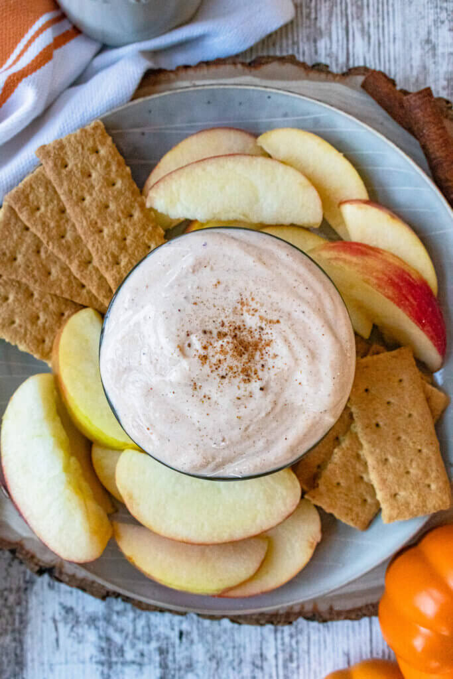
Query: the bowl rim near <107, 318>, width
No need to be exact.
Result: around 9 cm
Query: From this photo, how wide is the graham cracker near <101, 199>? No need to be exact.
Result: around 3 cm
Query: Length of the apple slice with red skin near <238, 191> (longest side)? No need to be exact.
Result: around 7 cm
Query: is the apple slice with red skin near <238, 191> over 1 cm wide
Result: yes
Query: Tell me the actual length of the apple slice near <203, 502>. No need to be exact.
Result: around 7 cm
